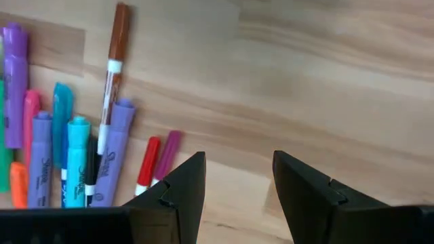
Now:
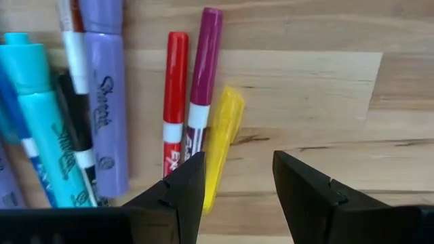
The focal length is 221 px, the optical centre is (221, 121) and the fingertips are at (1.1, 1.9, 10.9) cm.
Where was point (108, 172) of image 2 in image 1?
[98, 202]
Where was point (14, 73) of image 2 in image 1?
[71, 137]
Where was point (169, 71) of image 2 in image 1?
[146, 157]
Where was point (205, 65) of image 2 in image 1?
[165, 159]
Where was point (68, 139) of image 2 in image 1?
[83, 176]
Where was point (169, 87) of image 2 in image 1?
[144, 165]
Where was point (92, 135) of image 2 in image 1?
[97, 178]
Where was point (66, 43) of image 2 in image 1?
[100, 128]
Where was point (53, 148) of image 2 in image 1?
[74, 179]
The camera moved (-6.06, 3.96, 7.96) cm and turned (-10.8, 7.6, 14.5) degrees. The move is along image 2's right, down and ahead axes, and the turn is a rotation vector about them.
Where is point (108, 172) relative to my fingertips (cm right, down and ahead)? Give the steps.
In image 1: (98, 202)
Lens distortion: small
Corrected for the turn = (98, 202) rotated by (10.8, -7.6, -14.5) degrees = (87, 194)
Shift in y = 194 − 172 = 22 px
Pixels from centre = 194 − 121 = 73 px
Depth = (focal length × move down − pixels from centre × move ahead) / shift = (221 × 3.96 − 73 × 7.96) / 22 = (875.16 − 581.08) / 22 = 294.08 / 22 = 13.4 cm
Right of the camera = (x − centre x) × depth / focal length = (108 − 221) × 13.4 / 221 = -6.9 cm
Down from the camera = (y − centre y) × depth / focal length = (172 − 121) × 13.4 / 221 = 3.1 cm
Offset = (right, down, depth) − fingertips = (-6.9, 3.1, 13.4) − (1.1, 1.9, 10.9) = (-8.0, 1.2, 2.5) cm
Would the fingertips close on that exact spot? no
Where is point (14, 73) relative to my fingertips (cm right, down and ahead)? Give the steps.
In image 1: (71, 137)
Lens distortion: small
Corrected for the turn = (71, 137) rotated by (10.8, -7.6, -14.5) degrees = (31, 140)
Shift in y = 140 − 73 = 67 px
Pixels from centre = 140 − 121 = 19 px
Depth = (focal length × move down − pixels from centre × move ahead) / shift = (221 × 3.96 − 19 × 7.96) / 67 = (875.16 − 151.24) / 67 = 723.92 / 67 = 10.8 cm
Right of the camera = (x − centre x) × depth / focal length = (14 − 221) × 10.8 / 221 = -10.1 cm
Down from the camera = (y − centre y) × depth / focal length = (73 − 121) × 10.8 / 221 = -2.3 cm
Offset = (right, down, depth) − fingertips = (-10.1, -2.3, 10.8) − (1.1, 1.9, 10.9) = (-11.2, -4.2, -0.1) cm
Would the fingertips close on that exact spot? no
